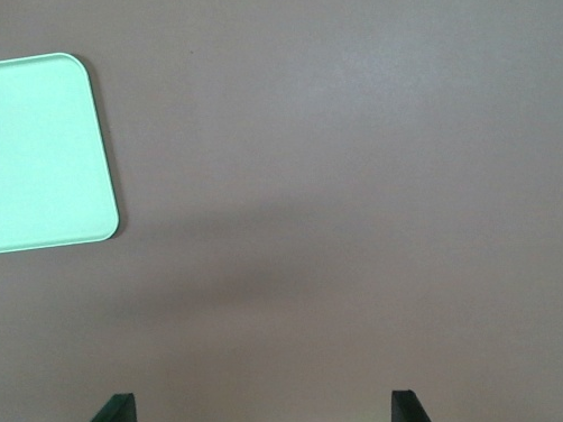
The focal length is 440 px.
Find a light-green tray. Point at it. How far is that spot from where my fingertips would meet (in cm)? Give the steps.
Where the fingertips would meet: at (264, 397), depth ≈ 16.4 cm
Light-green tray: at (22, 181), depth ≈ 63.3 cm
Ahead = object depth − fingertip depth = 63.3 − 16.4 = 46.9 cm
Right of the fingertips ≈ -38.7 cm
Down from the fingertips ≈ -14.6 cm
Straight-line distance = √(ahead² + right² + down²) = √(46.9² + (-38.7)² + (-14.6)²) = 62.5 cm
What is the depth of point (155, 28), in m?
0.583
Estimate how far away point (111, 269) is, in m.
0.666
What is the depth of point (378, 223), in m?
0.634
